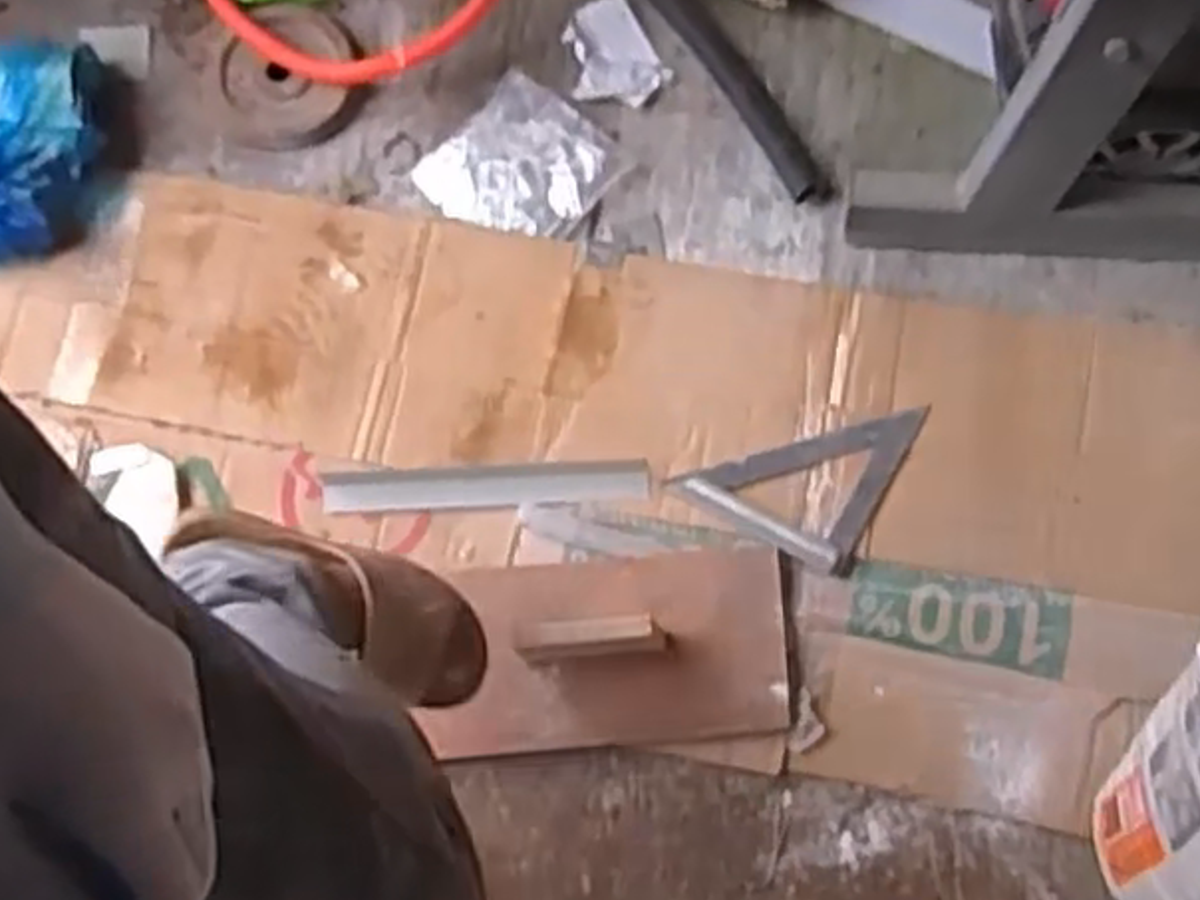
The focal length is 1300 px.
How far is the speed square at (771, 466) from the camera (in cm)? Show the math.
Edge pixels: (667, 485), (927, 409)
Real span ≈ 26.1 cm
Apparent span = √((927 − 667)² + (485 − 409)²) = 271 px
Distance = focal length × real span / apparent span = 1300 × 26.1 / 271 = 125.2 cm
